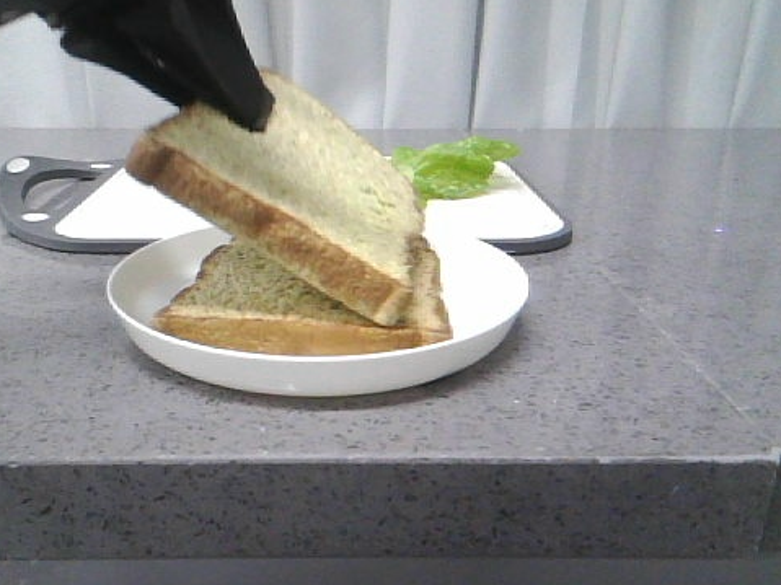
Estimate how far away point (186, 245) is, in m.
0.41
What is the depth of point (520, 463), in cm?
26.0
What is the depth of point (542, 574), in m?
0.30
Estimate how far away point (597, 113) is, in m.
0.86
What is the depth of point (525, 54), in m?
0.82
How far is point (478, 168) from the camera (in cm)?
53.6
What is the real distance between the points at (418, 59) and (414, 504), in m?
0.66
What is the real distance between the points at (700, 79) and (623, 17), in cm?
12.3
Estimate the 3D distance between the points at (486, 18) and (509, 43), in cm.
3.3
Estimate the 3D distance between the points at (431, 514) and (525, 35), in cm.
68.9
